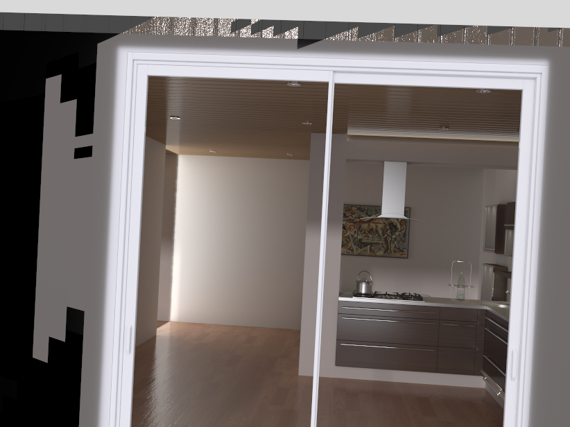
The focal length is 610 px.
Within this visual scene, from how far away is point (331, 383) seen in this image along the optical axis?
6.50 metres

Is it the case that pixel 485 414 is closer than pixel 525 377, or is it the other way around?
pixel 525 377

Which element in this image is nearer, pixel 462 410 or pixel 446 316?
pixel 462 410

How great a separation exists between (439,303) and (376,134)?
1.96m

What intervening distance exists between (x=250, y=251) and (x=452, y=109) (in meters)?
5.32

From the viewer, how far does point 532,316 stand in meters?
3.26

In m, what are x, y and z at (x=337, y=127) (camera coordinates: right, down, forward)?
(0.54, -0.89, 6.40)

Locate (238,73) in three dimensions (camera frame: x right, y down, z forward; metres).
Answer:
(-0.26, -0.78, 3.46)

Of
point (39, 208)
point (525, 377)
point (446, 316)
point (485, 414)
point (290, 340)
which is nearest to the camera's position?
point (525, 377)

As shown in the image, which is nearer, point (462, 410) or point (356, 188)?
point (462, 410)

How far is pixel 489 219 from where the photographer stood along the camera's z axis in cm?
768

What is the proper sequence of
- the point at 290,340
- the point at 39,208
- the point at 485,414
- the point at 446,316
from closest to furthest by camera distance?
the point at 39,208
the point at 485,414
the point at 446,316
the point at 290,340

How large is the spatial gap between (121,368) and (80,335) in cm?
29

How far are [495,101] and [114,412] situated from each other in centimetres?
348

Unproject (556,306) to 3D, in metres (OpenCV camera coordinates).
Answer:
(1.45, 0.50, 3.24)

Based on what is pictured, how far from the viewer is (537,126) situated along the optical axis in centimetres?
329

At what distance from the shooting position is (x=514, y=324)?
10.9 feet

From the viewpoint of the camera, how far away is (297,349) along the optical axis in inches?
324

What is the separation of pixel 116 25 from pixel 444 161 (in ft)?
13.8

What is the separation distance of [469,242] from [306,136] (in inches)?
148

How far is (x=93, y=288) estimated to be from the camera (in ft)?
11.4

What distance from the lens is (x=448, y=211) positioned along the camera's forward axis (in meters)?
9.56

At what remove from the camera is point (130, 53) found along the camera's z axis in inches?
137
